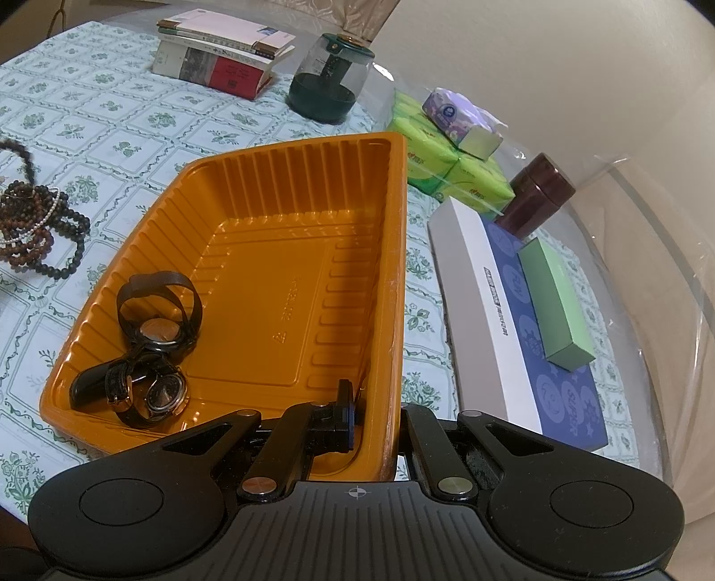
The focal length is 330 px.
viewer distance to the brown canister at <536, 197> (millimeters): 532
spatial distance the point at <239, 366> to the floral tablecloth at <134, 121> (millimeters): 365
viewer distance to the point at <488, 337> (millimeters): 308
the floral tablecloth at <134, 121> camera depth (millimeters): 305
